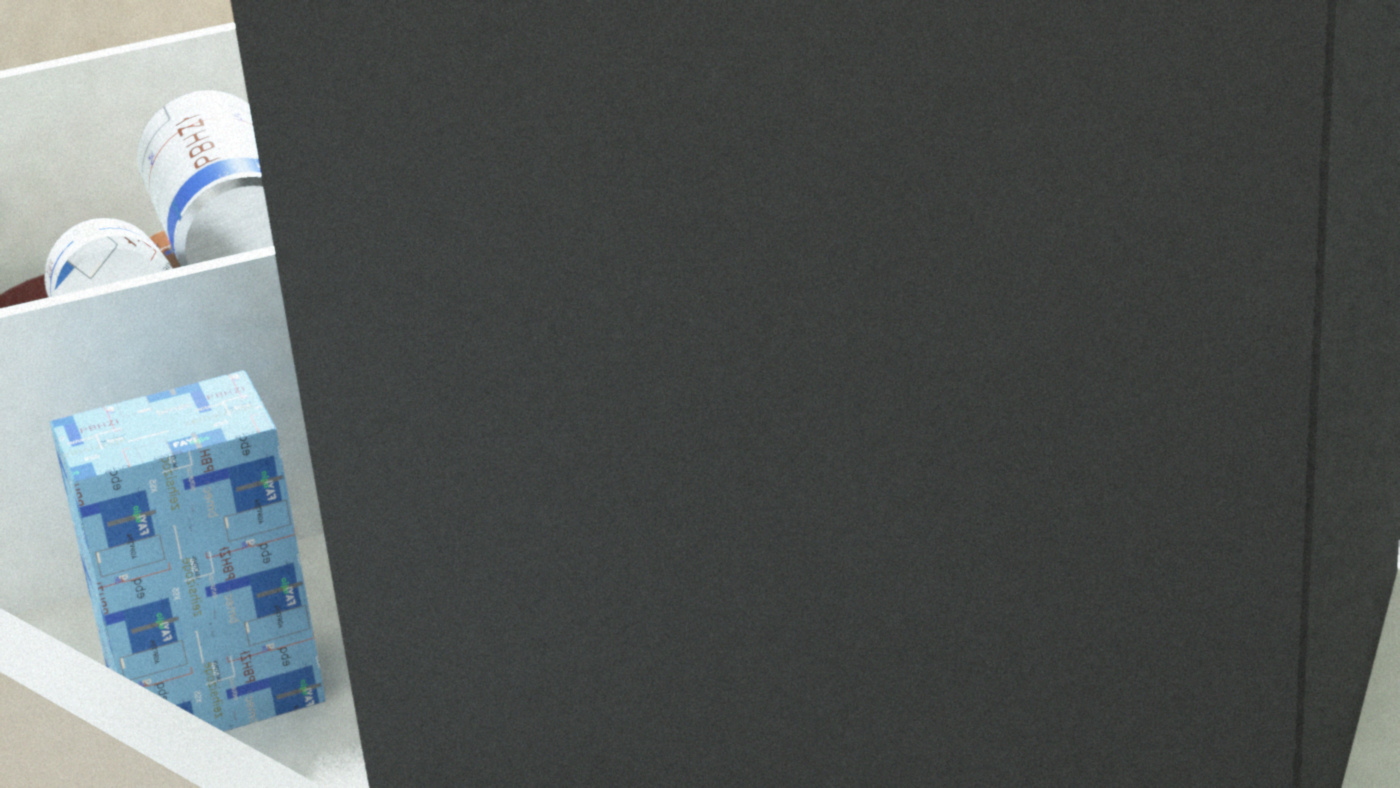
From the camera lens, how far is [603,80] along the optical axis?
103.5cm

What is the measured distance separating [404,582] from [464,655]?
1.66 inches

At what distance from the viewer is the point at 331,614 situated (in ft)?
4.677

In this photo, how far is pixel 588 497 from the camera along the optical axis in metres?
1.141

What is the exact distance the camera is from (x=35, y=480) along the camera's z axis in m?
1.416

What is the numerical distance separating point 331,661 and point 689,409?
365 millimetres

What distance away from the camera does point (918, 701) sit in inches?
44.75

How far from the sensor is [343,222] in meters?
1.112

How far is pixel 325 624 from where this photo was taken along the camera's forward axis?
1.418 m

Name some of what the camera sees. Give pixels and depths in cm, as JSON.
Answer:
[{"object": "box", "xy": [193, 550], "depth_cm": 129.4}]

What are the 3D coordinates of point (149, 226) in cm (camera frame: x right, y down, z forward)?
(-33.3, -10.1, 169.2)

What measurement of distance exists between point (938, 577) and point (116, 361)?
497 millimetres

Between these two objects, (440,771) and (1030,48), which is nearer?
(1030,48)

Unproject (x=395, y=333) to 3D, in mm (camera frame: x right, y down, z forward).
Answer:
(-123, -25, 1132)

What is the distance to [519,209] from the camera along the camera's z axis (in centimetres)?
107.8

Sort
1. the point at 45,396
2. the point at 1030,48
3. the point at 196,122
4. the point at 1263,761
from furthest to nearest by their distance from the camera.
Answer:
the point at 196,122 > the point at 45,396 > the point at 1263,761 > the point at 1030,48

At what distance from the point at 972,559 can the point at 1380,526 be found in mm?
278

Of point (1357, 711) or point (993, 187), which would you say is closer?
point (993, 187)
